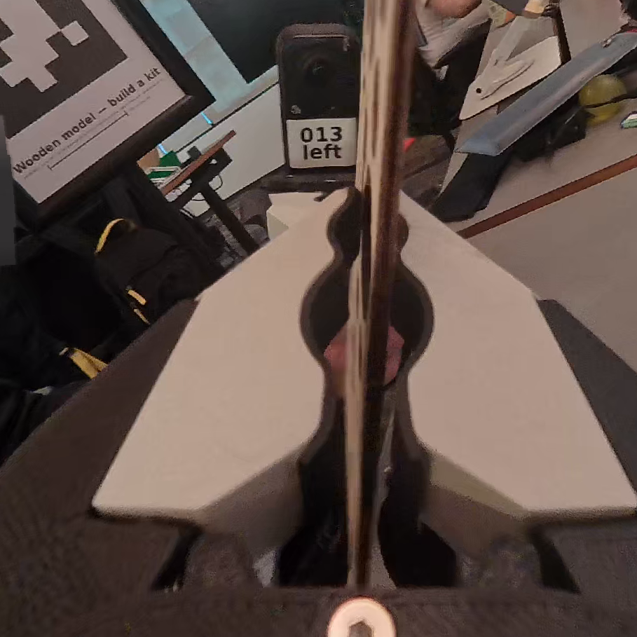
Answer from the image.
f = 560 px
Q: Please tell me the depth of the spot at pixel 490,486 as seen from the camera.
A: 0.068 meters
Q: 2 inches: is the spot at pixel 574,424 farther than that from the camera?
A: Yep
